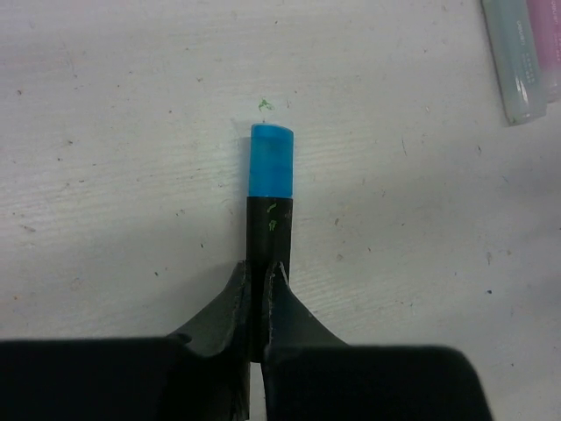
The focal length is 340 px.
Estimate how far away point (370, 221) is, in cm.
18.4
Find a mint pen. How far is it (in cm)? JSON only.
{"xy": [517, 60], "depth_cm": 19.6}
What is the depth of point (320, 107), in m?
0.178
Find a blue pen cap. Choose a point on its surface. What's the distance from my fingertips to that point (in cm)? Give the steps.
Where the fingertips would meet: at (267, 269), depth ~ 14.8 cm
Blue pen cap: at (270, 158), depth ~ 14.9 cm
Forward = object depth - fingertip depth = 14.9 - 14.8 = 0.1 cm
Right of the fingertips ~ 0.1 cm
Down from the fingertips ~ -4.8 cm
Straight-line distance = sqrt(forward**2 + right**2 + down**2) = sqrt(0.1**2 + 0.1**2 + (-4.8)**2) = 4.8 cm
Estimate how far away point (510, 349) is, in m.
0.206
